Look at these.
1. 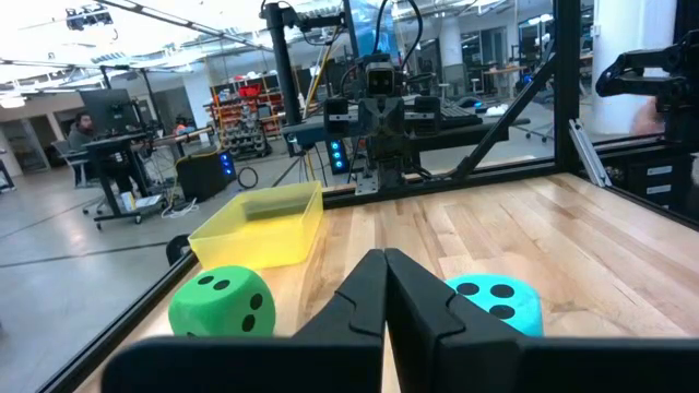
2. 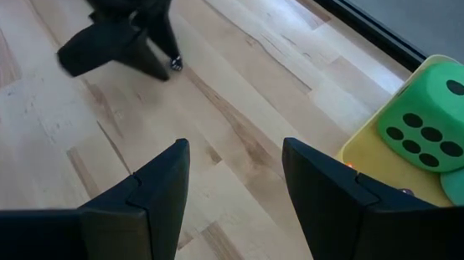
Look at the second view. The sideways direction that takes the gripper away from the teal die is left.
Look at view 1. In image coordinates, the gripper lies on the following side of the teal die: left.
